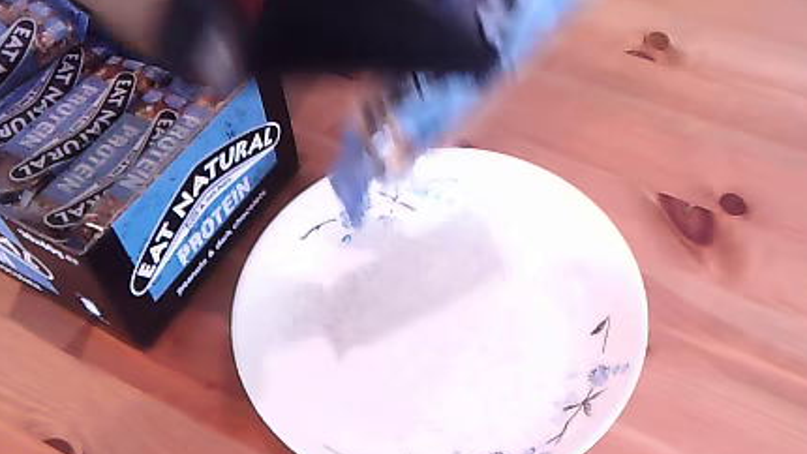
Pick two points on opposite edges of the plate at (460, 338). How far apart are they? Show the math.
Actual size ≈ 19.1 cm
Opposite edges: (242, 382), (640, 277)
Size in the image = √((640 - 242)² + (382 - 277)²) = 412 px
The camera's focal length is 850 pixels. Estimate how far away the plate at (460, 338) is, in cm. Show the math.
Distance = focal length × actual size / size in the image = 850 × 19.1 / 412 = 39.4 cm
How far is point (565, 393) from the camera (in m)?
0.40
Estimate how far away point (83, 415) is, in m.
0.42
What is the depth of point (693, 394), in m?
0.41
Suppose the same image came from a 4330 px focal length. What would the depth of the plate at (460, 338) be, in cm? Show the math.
Distance = focal length × actual size / size in the image = 4330 × 19.1 / 412 = 200.7 cm
